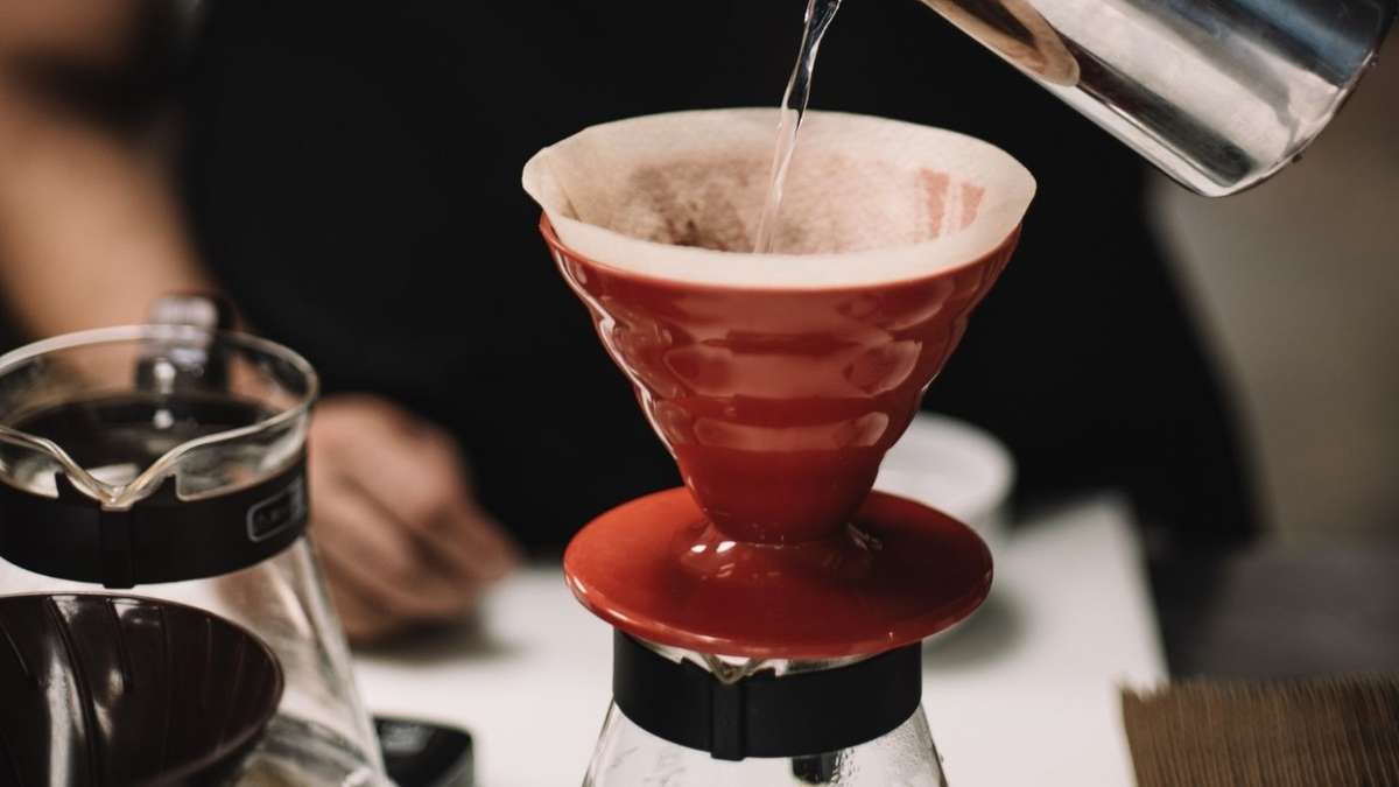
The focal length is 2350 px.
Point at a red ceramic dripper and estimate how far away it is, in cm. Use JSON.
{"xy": [782, 445], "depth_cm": 52.7}
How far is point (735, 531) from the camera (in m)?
0.558
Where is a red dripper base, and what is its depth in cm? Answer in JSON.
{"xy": [778, 582], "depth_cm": 55.1}
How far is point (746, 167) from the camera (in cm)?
56.3
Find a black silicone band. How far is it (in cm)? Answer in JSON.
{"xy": [764, 702], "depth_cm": 54.2}
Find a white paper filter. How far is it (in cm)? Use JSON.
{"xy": [825, 197], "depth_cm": 56.0}
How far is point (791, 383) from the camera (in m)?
0.511
